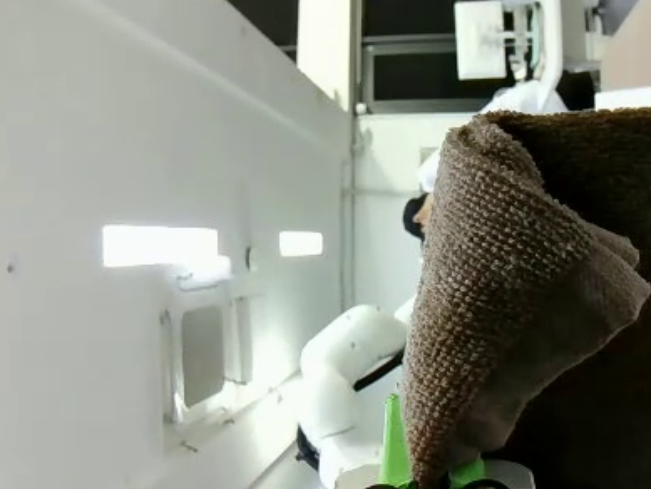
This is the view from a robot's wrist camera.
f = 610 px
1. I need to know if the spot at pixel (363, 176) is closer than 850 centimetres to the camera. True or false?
True.
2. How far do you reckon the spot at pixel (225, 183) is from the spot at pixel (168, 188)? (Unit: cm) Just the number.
67.0
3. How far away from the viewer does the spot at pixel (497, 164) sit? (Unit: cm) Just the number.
11.0
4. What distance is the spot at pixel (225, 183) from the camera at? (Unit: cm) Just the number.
358.8
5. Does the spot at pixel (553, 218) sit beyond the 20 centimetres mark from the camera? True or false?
False.
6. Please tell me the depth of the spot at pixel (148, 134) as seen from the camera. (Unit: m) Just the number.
2.766
